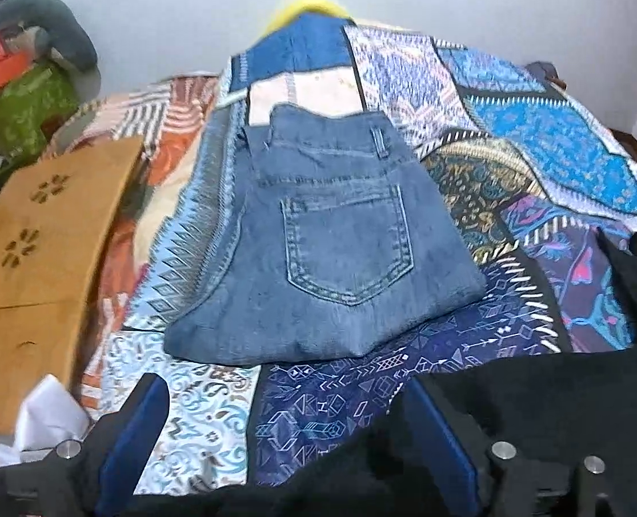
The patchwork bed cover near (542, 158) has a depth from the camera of fourteen inches.
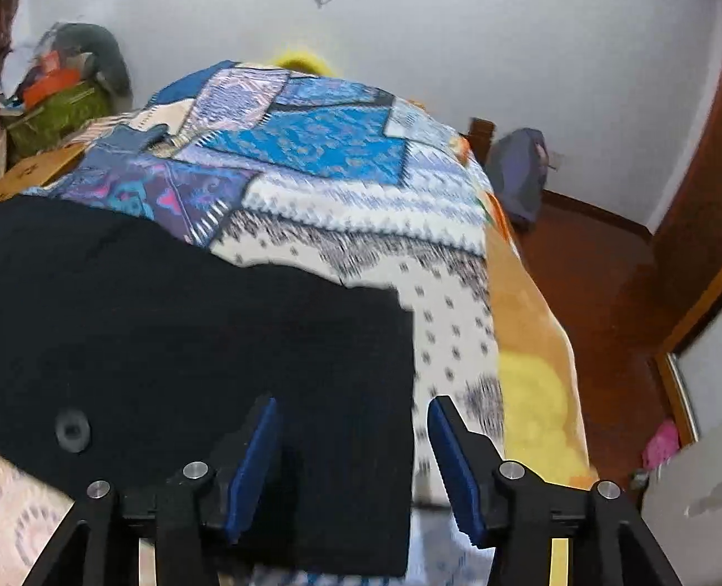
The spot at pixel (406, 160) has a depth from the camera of seventeen inches.
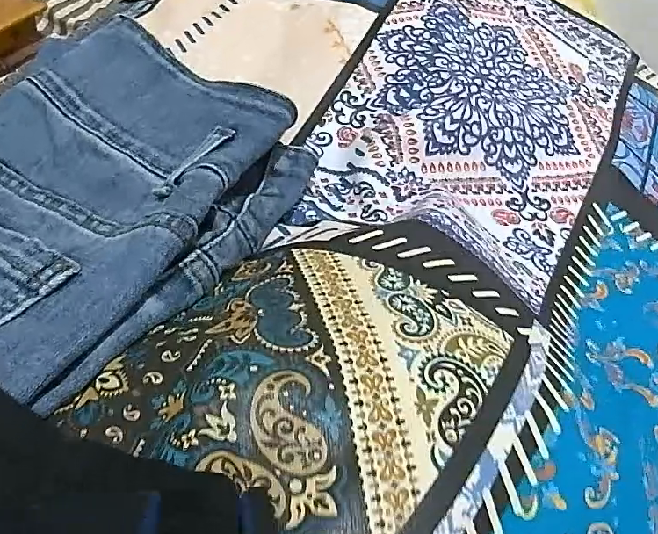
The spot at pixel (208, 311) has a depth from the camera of seven inches.
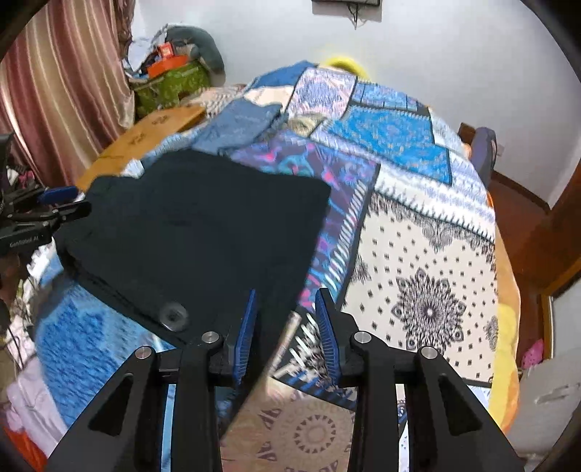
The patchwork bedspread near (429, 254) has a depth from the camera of nine inches.
